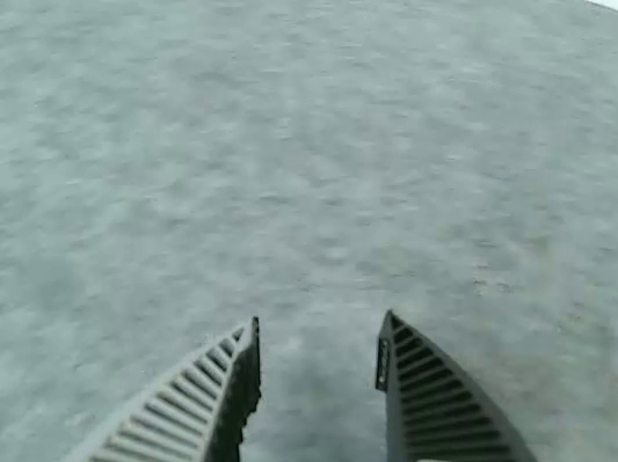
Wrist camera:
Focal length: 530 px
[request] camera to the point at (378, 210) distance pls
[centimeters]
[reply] 21.7 cm, roughly.
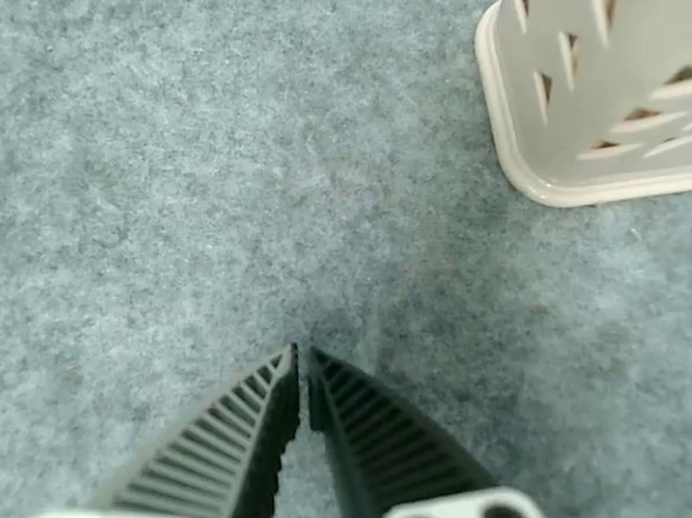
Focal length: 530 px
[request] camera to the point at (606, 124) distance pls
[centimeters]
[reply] 11.3 cm, roughly.
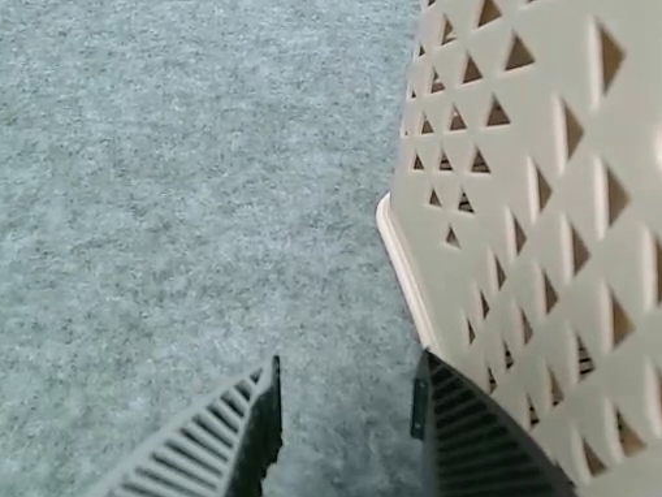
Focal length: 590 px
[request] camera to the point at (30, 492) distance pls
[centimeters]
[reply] 15.6 cm, roughly.
